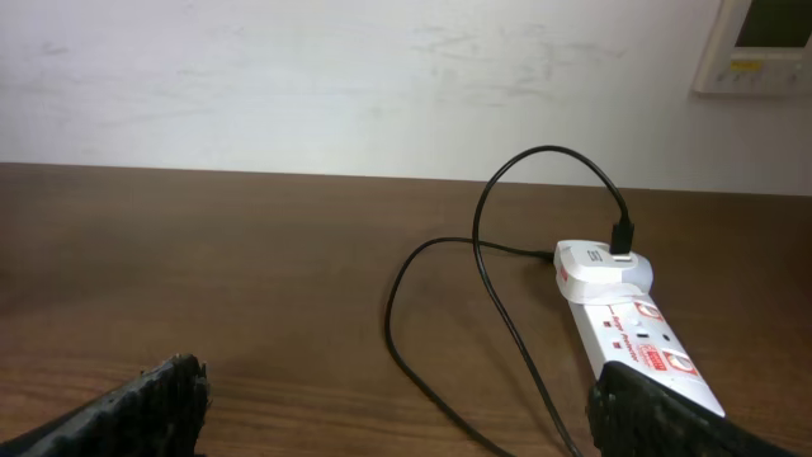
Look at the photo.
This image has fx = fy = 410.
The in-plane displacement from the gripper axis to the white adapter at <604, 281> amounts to 6.3 inches right and 4.1 inches down.
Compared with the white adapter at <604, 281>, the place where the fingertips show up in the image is lower.
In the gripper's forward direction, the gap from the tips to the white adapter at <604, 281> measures 8.3 inches.
